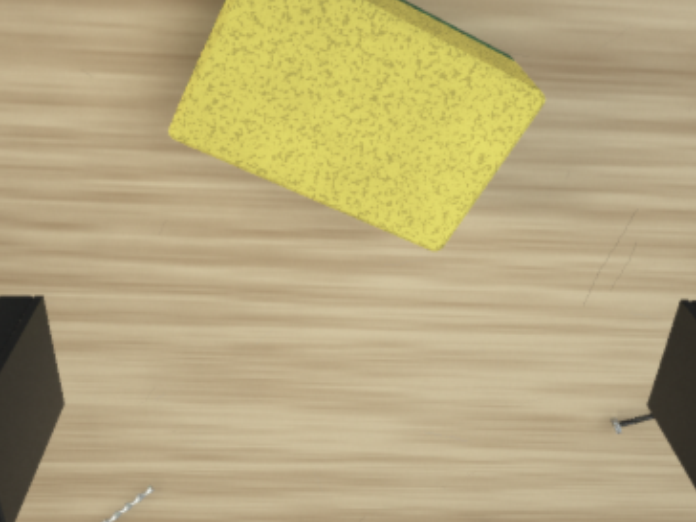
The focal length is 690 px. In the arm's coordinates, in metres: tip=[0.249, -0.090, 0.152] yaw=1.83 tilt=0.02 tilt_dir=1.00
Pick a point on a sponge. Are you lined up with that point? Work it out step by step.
Sponge: pixel (352, 94)
Going straight down, the gripper lands at: (334, 113)
Error right in the image ≈ 0.005 m
Error up in the image ≈ 0.006 m
Image right, in the arm's axes = (cos(yaw), sin(yaw)) = (cos(1.83), sin(1.83)) = (-0.256, 0.967)
Image up, in the arm's axes = (-sin(yaw), cos(yaw)) = (-0.967, -0.256)
Move = error right × image right + error up × image up = 0.005 × (-0.256, 0.967) + 0.006 × (-0.967, -0.256) = (-0.007, 0.003) m
Goal = tip + move = (0.249, -0.090) + (-0.007, 0.003) = (0.242, -0.087) m
Distance to move = √((-0.007)² + 0.003²) = 0.008 m
Lined up (within 0.02 m)? 0.008 < 0.02, so yes
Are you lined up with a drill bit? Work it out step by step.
Drill bit: pixel (108, 521)
Going straight down, the gripper lands at: (334, 113)
Error right in the image ≈ -0.102 m
Error up in the image ≈ -0.234 m
Image right, in the arm's axes = (cos(yaw), sin(yaw)) = (cos(1.83), sin(1.83)) = (-0.256, 0.967)
Image up, in the arm's axes = (-sin(yaw), cos(yaw)) = (-0.967, -0.256)
Move = error right × image right + error up × image up = -0.102 × (-0.256, 0.967) + (-0.234) × (-0.967, -0.256) = (0.252, -0.039) m
Goal = tip + move = (0.249, -0.090) + (0.252, -0.039) = (0.501, -0.129) m
Distance to move = √(0.252² + (-0.039)²) = 0.255 m
Lined up (within 0.02 m)? 0.255 ≥ 0.02, so no
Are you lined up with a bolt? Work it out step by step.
Bolt: pixel (630, 421)
Going straight down, the gripper lands at: (334, 113)
Error right in the image ≈ 0.143 m
Error up in the image ≈ -0.166 m
Image right, in the arm's axes = (cos(yaw), sin(yaw)) = (cos(1.83), sin(1.83)) = (-0.256, 0.967)
Image up, in the arm's axes = (-sin(yaw), cos(yaw)) = (-0.967, -0.256)
Move = error right × image right + error up × image up = 0.143 × (-0.256, 0.967) + (-0.166) × (-0.967, -0.256) = (0.124, 0.181) m
Goal = tip + move = (0.249, -0.090) + (0.124, 0.181) = (0.373, 0.091) m
Distance to move = √(0.124² + 0.181²) = 0.219 m
Lined up (within 0.02 m)? 0.219 ≥ 0.02, so no
